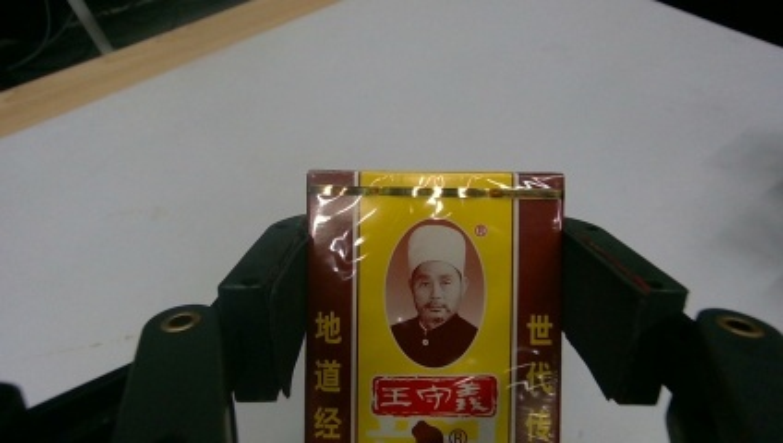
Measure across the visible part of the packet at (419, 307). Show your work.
Real size: about 5.2 cm
Endpoints: (310, 306), (559, 309)
Size in the image = sqrt((559 - 310)^2 + (309 - 306)^2) = 249 px
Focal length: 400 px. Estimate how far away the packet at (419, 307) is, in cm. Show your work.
Depth = focal length * real size / size in the image = 400 * 5.2 / 249 = 8.4 cm
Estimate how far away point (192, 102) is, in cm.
26.9
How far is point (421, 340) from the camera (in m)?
0.08
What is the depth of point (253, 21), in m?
0.35
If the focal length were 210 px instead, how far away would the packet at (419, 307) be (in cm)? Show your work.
Depth = focal length * real size / size in the image = 210 * 5.2 / 249 = 4.4 cm
